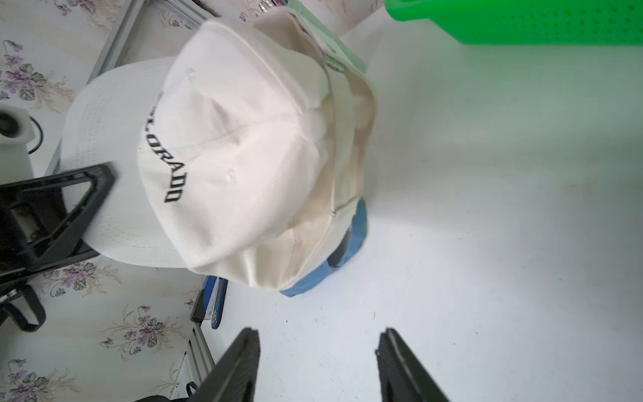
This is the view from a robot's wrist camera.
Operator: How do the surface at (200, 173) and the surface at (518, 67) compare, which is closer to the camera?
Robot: the surface at (200, 173)
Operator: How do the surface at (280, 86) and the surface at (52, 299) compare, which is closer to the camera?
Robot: the surface at (280, 86)
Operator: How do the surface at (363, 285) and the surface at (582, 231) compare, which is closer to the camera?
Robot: the surface at (582, 231)
